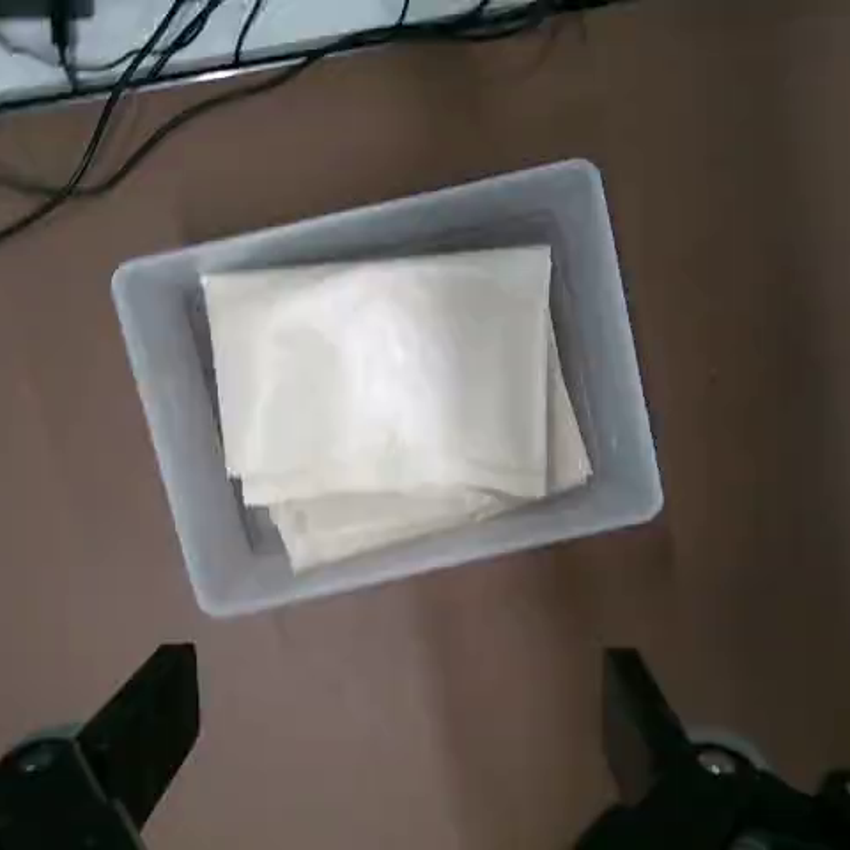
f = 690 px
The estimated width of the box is 0.332 meters.
